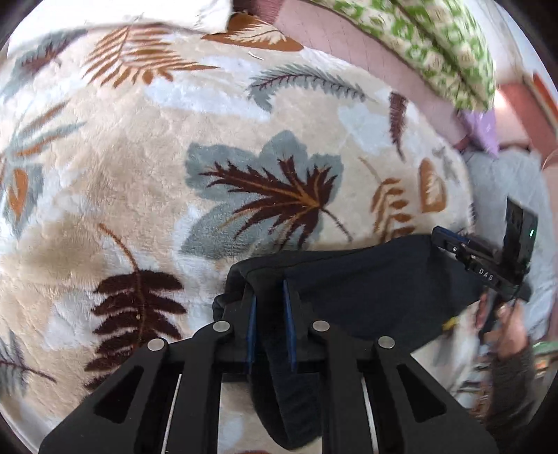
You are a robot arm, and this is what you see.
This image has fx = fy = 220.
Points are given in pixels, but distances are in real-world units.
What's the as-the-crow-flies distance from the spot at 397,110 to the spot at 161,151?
The distance of the spot at 397,110 from the spot at 161,151 is about 43.3 cm.
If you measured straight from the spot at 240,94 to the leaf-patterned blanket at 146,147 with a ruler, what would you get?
distance from the spot at 240,94 to the leaf-patterned blanket at 146,147 is roughly 10.7 cm
